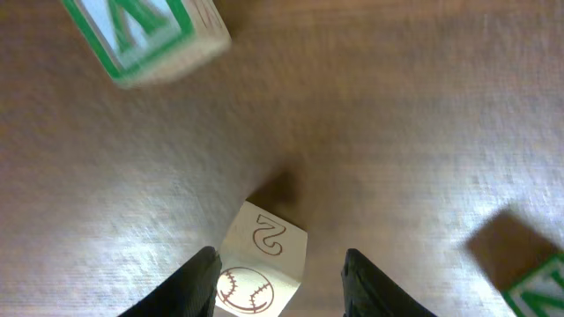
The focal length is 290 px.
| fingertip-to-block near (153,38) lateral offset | 3.3 centimetres left |
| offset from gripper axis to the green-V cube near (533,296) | 10.2 centimetres right / 2.7 centimetres down |
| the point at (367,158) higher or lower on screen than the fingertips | higher |
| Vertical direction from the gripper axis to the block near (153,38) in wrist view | up |
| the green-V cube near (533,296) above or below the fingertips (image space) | below |
